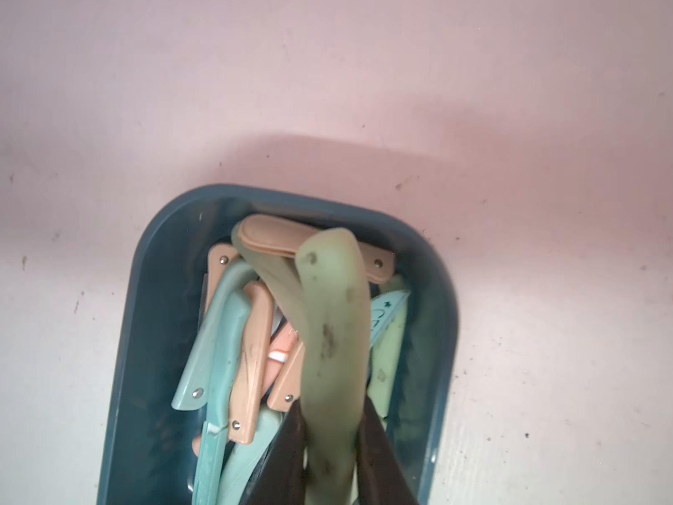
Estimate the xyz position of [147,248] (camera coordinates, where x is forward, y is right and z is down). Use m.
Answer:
(0.160, -0.106, -0.002)

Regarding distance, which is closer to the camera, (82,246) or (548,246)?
(548,246)

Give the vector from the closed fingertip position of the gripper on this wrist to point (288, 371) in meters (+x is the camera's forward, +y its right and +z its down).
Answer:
(0.098, -0.034, 0.025)

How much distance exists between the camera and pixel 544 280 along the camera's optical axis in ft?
0.609

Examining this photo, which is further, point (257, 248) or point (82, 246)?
point (82, 246)

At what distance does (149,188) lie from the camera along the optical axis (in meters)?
0.213

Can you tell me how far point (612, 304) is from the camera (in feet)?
0.595

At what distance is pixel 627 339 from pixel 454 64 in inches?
8.00

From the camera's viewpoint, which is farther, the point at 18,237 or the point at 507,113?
the point at 18,237

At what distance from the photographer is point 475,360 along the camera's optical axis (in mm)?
190

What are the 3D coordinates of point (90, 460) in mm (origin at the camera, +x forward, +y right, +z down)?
(223, -193, 152)

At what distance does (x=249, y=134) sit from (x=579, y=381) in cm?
27.4

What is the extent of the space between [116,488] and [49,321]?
0.136 metres

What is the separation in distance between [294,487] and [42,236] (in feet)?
0.912

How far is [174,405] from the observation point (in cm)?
19.2

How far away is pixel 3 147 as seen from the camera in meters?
0.223

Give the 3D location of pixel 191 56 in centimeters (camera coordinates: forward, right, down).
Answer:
(21.0, -10.7, -13.5)

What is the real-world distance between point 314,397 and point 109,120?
250 millimetres

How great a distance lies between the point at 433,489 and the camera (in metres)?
0.196

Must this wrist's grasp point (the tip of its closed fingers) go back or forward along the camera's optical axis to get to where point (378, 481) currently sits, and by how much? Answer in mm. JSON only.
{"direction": "back", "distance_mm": 33}

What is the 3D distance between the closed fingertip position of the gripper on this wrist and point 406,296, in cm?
9.2

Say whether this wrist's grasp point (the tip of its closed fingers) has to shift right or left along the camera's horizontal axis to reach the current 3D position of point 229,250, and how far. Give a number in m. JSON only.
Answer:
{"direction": "left", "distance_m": 0.075}

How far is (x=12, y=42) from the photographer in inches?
8.72

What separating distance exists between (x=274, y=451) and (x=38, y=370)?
0.271 m

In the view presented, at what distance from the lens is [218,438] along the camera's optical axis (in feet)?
0.634
